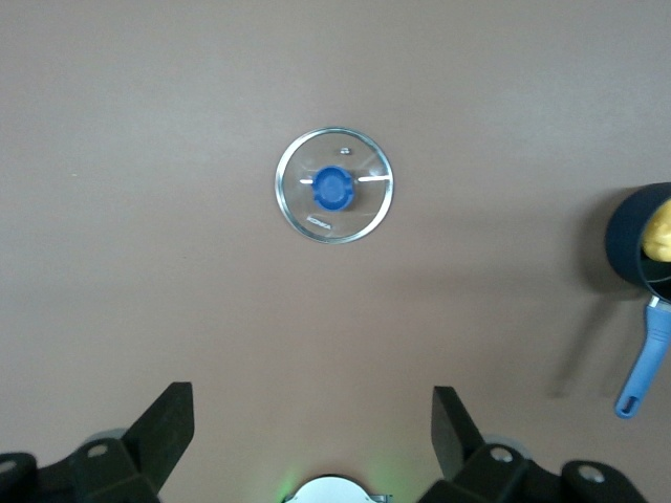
Does the lid have a width larger than 400 mm? True or false?
Answer:
false
Estimate how far from the lens the pot is. Answer in mm. Tell me briefly.
Answer:
About 558 mm from the camera.
